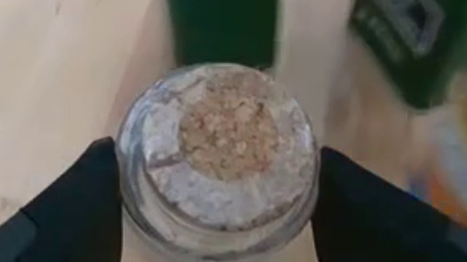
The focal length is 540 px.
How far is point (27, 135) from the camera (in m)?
0.228
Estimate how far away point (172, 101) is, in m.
0.097
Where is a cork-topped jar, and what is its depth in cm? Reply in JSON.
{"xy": [216, 135], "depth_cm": 9.4}
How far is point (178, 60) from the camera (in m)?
0.215
